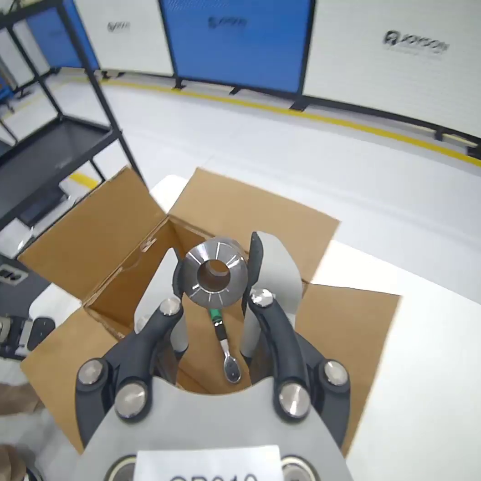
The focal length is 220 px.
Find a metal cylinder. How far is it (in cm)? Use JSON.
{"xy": [198, 288], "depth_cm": 11.8}
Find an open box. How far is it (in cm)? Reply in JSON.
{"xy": [230, 213], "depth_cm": 42.4}
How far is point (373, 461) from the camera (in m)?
0.329
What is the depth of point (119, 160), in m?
1.827
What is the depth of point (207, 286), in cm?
12.0
